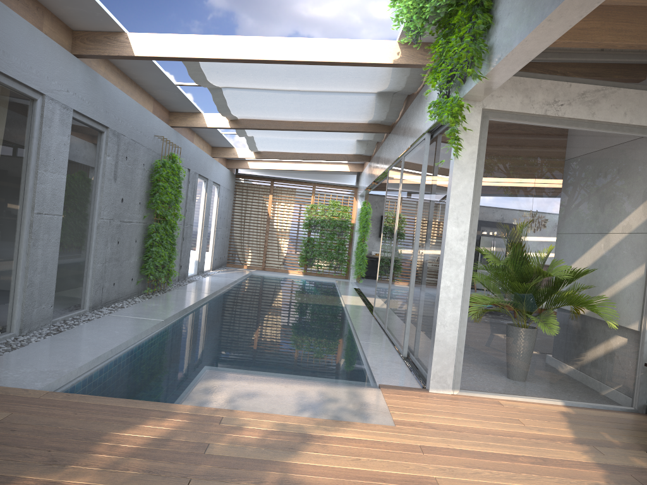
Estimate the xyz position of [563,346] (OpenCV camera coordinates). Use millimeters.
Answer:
(2247, 971, 5237)

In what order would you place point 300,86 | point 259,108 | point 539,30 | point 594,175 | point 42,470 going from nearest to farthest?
point 42,470 < point 539,30 < point 594,175 < point 300,86 < point 259,108

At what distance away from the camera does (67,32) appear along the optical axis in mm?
6257

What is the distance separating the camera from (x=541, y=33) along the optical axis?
343cm

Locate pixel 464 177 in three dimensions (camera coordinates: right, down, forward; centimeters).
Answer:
(129, -59, 515)

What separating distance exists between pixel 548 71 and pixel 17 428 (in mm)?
5104

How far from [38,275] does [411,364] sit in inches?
165

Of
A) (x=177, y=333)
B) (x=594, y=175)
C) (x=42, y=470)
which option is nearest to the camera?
(x=42, y=470)

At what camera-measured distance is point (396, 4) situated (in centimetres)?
560

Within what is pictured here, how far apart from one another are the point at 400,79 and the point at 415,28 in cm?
218

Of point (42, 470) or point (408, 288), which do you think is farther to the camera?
point (408, 288)

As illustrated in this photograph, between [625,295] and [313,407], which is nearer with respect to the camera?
[313,407]

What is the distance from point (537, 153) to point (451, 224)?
1.05 meters

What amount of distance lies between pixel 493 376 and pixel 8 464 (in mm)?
3981

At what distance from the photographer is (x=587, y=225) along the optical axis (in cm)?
522

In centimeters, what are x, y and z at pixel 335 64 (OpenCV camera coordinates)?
(14, -207, 649)

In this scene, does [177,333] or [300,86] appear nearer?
[177,333]

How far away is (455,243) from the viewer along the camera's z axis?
16.9ft

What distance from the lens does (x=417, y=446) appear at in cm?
375

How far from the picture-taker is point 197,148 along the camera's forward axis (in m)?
12.7

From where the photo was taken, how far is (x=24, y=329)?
5786mm

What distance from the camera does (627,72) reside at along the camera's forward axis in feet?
17.1

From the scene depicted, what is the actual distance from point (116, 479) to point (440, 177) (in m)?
4.46
